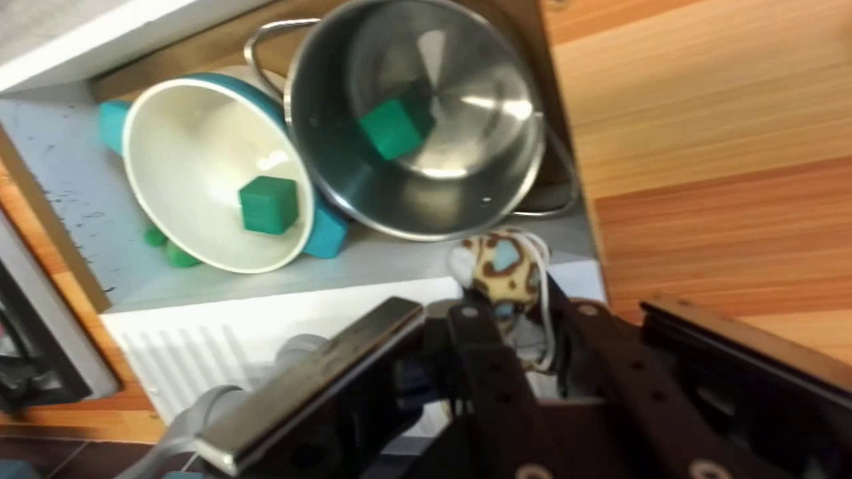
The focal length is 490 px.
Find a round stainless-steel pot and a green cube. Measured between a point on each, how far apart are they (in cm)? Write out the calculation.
Round stainless-steel pot: pixel (466, 59), depth ≈ 26.2 cm
Green cube: pixel (393, 130), depth ≈ 27.4 cm
Offset across the image ≈ 5.3 cm
Depth offset = 27.4 − 26.2 = 1.2 cm
Total distance = √(offset across the image² + depth offset²) = √(5.3² + 1.2²) = 5.4 cm
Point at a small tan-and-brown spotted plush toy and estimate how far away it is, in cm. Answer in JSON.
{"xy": [502, 267], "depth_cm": 14.6}
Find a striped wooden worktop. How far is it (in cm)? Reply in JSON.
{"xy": [705, 134], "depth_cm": 17.1}
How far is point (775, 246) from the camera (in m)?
0.179
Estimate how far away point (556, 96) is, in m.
0.240
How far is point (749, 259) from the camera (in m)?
0.184
